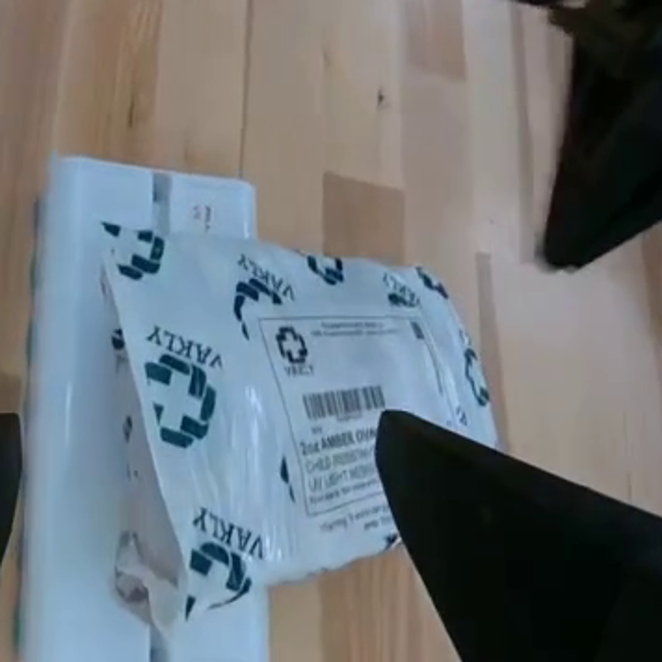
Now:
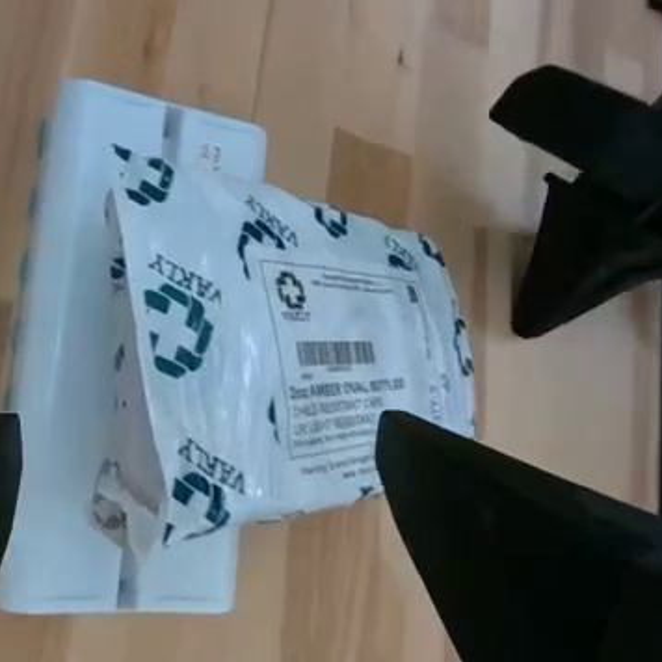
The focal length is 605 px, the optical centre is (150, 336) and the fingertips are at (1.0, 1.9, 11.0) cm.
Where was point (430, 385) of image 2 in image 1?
[446, 420]
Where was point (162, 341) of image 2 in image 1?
[167, 412]
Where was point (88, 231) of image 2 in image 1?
[87, 304]
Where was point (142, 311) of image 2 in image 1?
[144, 384]
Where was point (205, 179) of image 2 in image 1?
[196, 244]
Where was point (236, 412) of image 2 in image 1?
[247, 475]
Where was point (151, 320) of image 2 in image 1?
[154, 393]
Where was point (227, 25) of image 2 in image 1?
[207, 86]
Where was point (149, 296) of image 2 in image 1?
[150, 369]
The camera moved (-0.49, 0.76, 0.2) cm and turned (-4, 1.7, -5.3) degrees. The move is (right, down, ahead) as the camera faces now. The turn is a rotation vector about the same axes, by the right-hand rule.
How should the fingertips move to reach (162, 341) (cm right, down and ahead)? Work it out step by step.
Match in image 1: (167, 412)
Lens distortion: small
Corrected for the turn = (167, 412) rotated by (4, -1.7, 5.3) degrees = (144, 370)
Disparity in y = 370 - 341 = 29 px
Pixels from centre = 370 - 336 = 34 px
Depth = (focal length · move down - pixels from centre · move ahead) / disparity = (605 · 0.76 - 34 · 0.2) / 29 = (459.8 - 6.8) / 29 = 453 / 29 = 15.6 cm
Right of the camera = (x - centre x) · depth / focal length = (162 - 150) · 15.6 / 605 = 0.3 cm
Down from the camera = (y - centre y) · depth / focal length = (341 - 336) · 15.6 / 605 = 0.1 cm
From the fingertips = (right, down, depth) - fingertips = (0.3, 0.1, 15.6) - (1.0, 1.9, 11.0) = (-0.7, -1.8, 4.6) cm
If I closed now, would that point be between the fingertips? no
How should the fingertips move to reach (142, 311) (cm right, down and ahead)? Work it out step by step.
Match in image 1: (144, 384)
Lens distortion: small
Corrected for the turn = (144, 384) rotated by (4, -1.7, 5.3) degrees = (124, 340)
Disparity in y = 340 - 311 = 29 px
Pixels from centre = 340 - 336 = 4 px
Depth = (focal length · move down - pixels from centre · move ahead) / disparity = (605 · 0.76 - 4 · 0.2) / 29 = (459.8 - 0.8) / 29 = 459 / 29 = 15.8 cm
Right of the camera = (x - centre x) · depth / focal length = (142 - 150) · 15.8 / 605 = -0.2 cm
Down from the camera = (y - centre y) · depth / focal length = (311 - 336) · 15.8 / 605 = -0.7 cm
From the fingertips = (right, down, depth) - fingertips = (-0.2, -0.7, 15.8) - (1.0, 1.9, 11.0) = (-1.2, -2.6, 4.8) cm
If I closed now, would that point be between the fingertips? no
